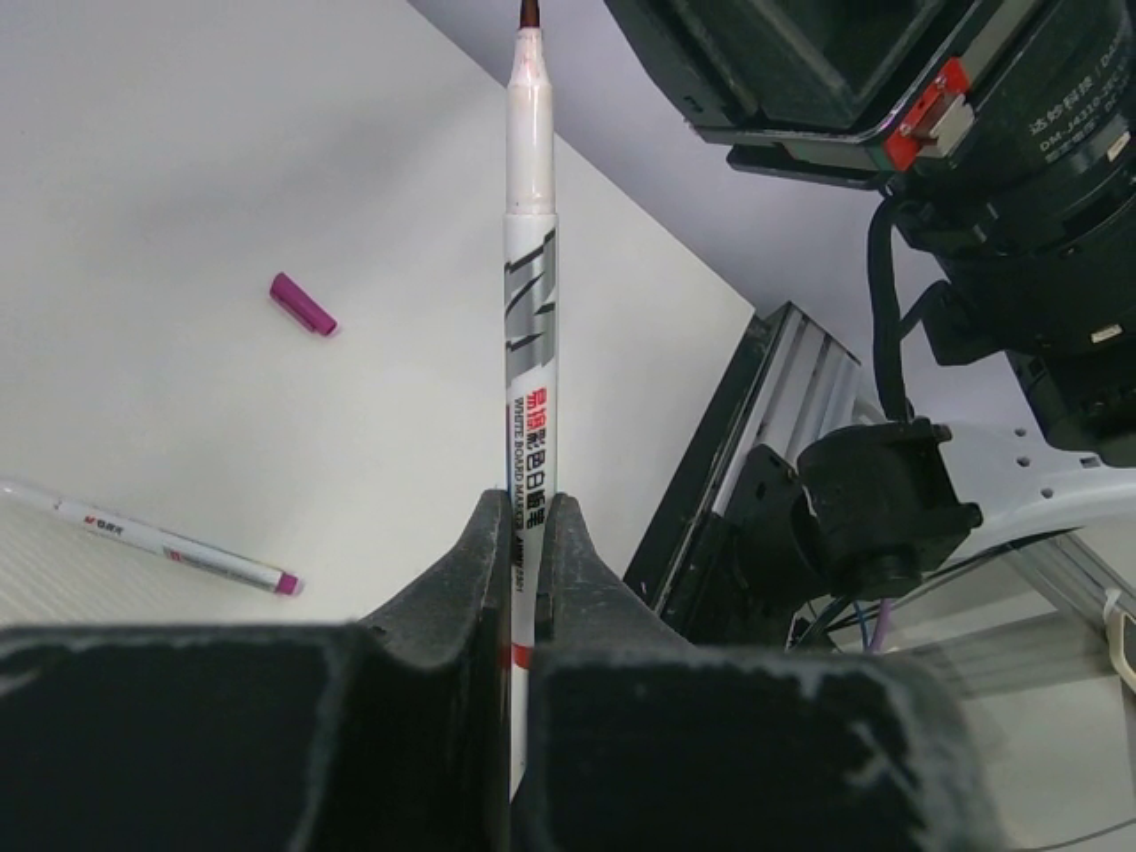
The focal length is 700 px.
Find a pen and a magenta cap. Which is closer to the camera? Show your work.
Pen: at (93, 519), depth ≈ 29.2 cm
Magenta cap: at (286, 291), depth ≈ 38.3 cm
Compare the depths: 29.2 < 38.3
Closer to the camera: pen
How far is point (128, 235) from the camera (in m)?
0.362
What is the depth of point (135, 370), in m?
0.331
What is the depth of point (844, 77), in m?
0.116
